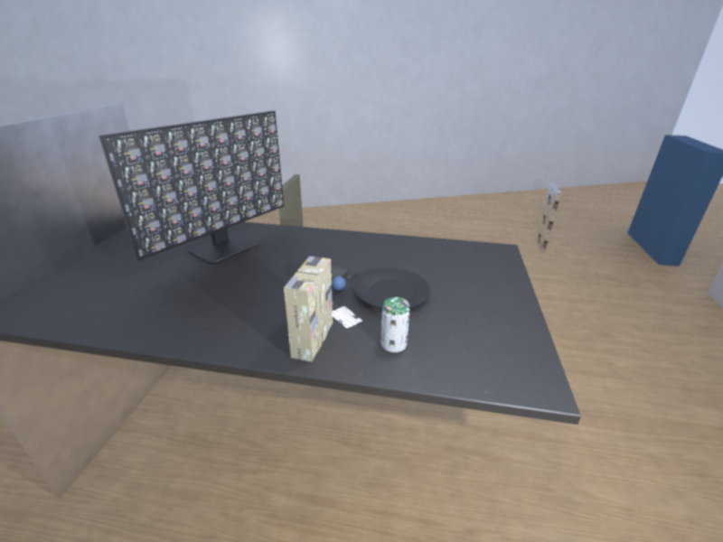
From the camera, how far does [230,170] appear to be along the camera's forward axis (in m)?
1.385

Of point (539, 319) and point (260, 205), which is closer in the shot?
point (539, 319)

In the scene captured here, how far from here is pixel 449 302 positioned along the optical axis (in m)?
1.180

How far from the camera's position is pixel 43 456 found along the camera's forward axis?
135.0cm

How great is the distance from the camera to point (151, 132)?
1.136 meters

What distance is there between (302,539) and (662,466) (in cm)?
142.7

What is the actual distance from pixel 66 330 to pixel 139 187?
439 mm

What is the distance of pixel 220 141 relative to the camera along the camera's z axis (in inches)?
51.84

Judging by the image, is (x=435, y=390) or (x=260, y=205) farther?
(x=260, y=205)

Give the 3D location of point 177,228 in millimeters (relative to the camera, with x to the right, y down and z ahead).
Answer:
(-606, -138, 1295)

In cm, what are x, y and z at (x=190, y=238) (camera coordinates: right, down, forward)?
(-58.5, -11.3, 134.3)

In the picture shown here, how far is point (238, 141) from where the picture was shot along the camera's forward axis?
1.371 m

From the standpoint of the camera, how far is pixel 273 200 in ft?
5.198

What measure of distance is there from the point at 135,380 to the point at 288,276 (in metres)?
1.020

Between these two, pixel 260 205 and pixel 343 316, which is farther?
pixel 260 205

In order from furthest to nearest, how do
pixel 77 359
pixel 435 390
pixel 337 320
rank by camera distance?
pixel 77 359 → pixel 337 320 → pixel 435 390

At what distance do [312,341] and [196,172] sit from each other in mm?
739

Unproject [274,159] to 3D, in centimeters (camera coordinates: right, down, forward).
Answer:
(-33.8, -43.2, 152.3)

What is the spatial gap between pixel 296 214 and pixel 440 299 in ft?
5.127

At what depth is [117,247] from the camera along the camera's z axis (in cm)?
146.8

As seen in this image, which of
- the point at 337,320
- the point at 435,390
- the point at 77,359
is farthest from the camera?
the point at 77,359

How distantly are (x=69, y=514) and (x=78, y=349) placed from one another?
815 mm

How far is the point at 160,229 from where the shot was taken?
125.0 centimetres
